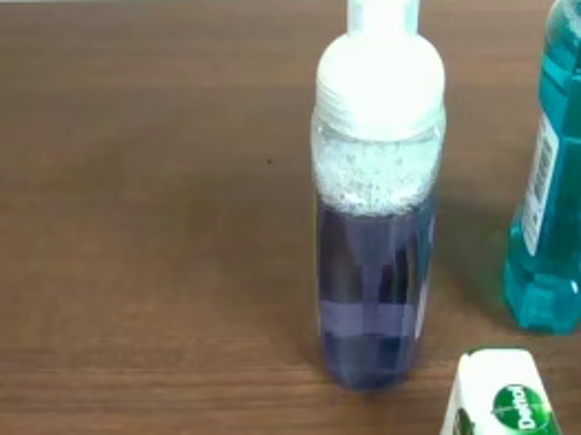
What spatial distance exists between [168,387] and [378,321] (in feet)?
0.313

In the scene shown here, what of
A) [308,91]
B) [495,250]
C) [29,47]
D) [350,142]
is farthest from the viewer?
[29,47]

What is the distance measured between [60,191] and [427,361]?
0.228 m

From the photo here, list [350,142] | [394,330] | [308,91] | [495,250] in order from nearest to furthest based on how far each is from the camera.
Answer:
[350,142], [394,330], [495,250], [308,91]

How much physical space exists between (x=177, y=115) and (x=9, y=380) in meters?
0.214

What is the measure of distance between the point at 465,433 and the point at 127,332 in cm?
16.5

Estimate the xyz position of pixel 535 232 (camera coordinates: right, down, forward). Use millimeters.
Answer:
(99, 6, 282)

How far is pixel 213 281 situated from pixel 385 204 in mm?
140

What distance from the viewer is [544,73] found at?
25.0 cm

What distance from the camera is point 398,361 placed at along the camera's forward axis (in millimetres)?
279

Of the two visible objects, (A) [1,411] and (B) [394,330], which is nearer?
(B) [394,330]

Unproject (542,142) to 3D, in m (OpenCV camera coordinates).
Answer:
(0.093, -0.028, 0.262)

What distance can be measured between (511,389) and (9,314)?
231 millimetres

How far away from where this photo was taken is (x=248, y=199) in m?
0.392

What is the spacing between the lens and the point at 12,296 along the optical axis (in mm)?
344

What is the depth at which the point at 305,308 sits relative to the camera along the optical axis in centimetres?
32.6

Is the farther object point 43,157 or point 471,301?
point 43,157

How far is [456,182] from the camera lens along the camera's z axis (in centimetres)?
39.4

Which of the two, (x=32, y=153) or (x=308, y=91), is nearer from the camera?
(x=32, y=153)

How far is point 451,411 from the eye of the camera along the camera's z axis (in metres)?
0.232

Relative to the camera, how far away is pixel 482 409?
20.8cm

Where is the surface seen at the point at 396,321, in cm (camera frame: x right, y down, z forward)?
(3.9, 3.8, 26.1)

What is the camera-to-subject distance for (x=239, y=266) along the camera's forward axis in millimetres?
351
